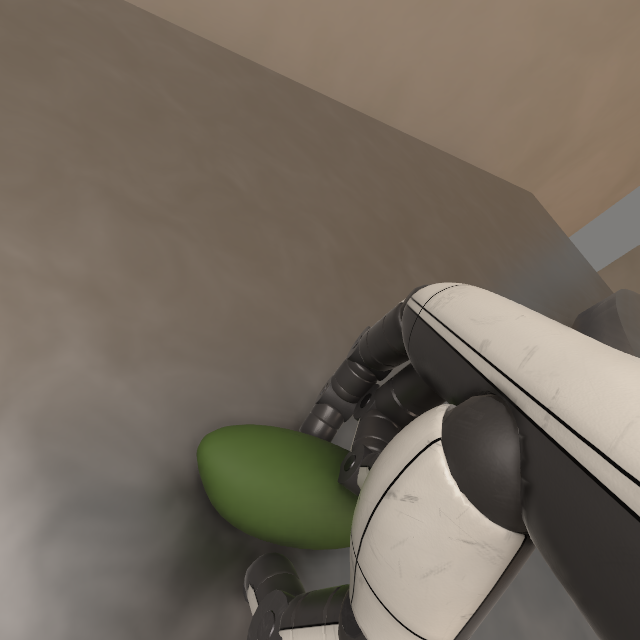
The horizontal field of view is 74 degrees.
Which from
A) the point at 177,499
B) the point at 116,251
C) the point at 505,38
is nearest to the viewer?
the point at 177,499

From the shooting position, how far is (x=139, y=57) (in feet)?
1.292

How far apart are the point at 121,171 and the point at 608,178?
1891mm

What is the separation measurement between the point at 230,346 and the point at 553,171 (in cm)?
151.8

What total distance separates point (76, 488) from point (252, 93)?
1.504 feet

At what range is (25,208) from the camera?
0.235 metres

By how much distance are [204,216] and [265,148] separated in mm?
154

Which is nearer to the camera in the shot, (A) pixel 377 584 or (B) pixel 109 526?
(A) pixel 377 584

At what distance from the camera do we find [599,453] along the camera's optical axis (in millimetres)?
75

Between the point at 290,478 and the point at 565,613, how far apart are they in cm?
25.8

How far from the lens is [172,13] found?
59.7 centimetres

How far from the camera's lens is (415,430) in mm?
107

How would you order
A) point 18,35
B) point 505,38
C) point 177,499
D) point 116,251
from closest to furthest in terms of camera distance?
point 177,499
point 116,251
point 18,35
point 505,38

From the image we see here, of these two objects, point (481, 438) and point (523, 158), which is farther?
point (523, 158)

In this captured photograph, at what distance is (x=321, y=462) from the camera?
0.653 feet

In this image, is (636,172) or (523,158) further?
(636,172)

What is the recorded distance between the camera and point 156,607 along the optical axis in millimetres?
168

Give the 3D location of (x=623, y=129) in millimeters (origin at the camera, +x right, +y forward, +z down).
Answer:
(976, 1367, -613)

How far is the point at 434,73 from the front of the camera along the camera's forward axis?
34.30 inches

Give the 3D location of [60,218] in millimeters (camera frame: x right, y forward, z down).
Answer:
(-149, 245, -58)

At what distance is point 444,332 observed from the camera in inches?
5.16

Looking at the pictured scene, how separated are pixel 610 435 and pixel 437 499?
3.8 cm

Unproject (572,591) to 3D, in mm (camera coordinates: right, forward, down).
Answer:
(45, 76, 49)
